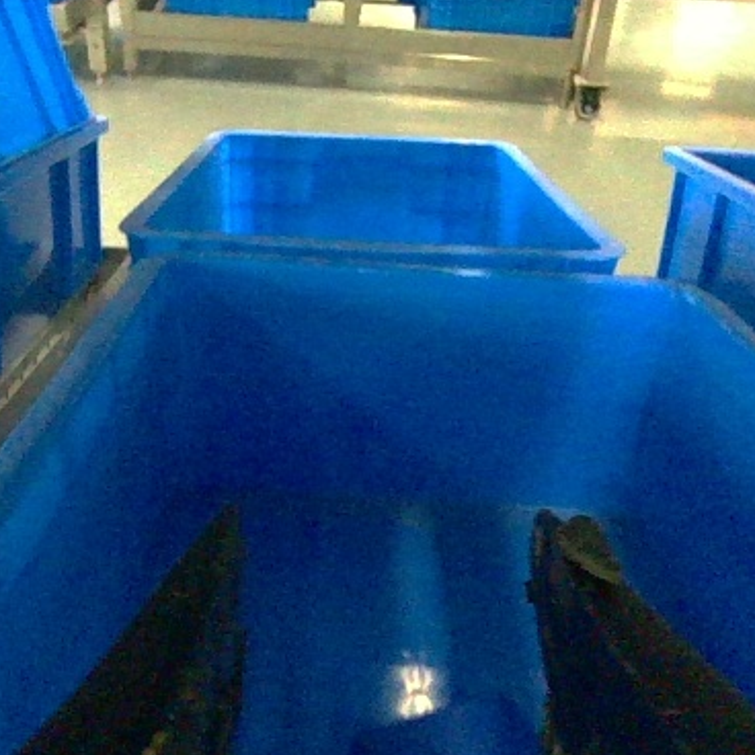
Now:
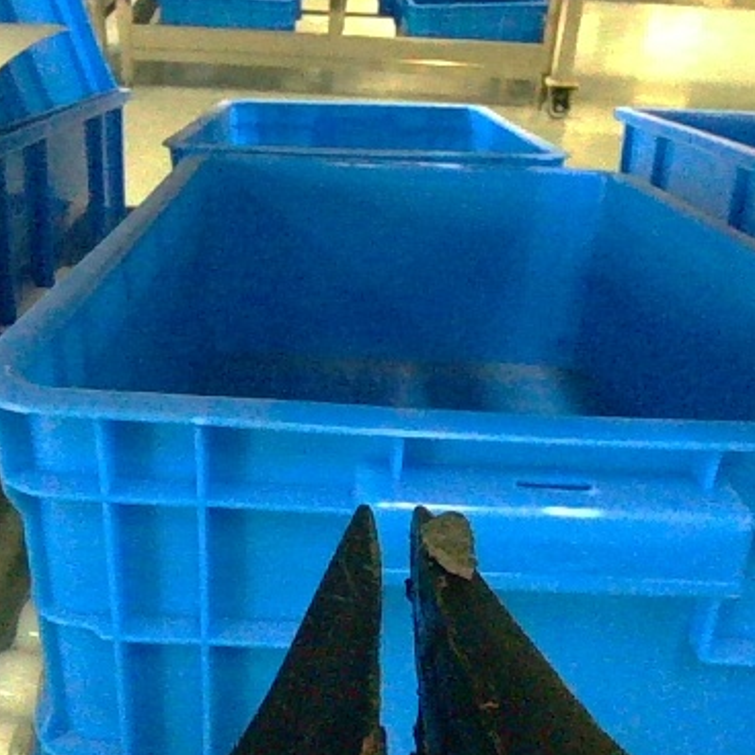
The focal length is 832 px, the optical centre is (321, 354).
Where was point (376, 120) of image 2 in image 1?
[388, 157]
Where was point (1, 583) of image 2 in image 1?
out of view
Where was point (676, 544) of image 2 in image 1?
out of view
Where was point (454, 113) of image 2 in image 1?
[479, 151]
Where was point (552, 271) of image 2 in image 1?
[600, 403]
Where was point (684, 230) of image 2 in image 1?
out of view
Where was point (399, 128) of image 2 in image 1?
[414, 167]
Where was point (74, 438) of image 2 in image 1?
out of view
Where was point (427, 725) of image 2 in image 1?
on the gripper
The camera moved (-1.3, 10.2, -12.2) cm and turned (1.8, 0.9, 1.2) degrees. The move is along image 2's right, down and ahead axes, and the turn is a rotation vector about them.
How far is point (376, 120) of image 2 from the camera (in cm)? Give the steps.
In image 1: (388, 157)
Lens distortion: small
With the camera's turn undone = (388, 157) rotated by (-1.8, -0.9, -1.2) degrees = (371, 183)
Shift in y = 183 - 120 = 63 px
Pixels from centre = 183 - 354 = -171 px
Depth = (focal length · move down - pixels from centre · move ahead) / shift = (832 · 10.2 - (-171) · (-12.2)) / 63 = (8486.4 - 2086.2) / 63 = 6400.2 / 63 = 101.6 cm
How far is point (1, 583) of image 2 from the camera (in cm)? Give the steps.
In image 1: out of view, so can't triangulate
Depth by eye ≈ 40.4 cm
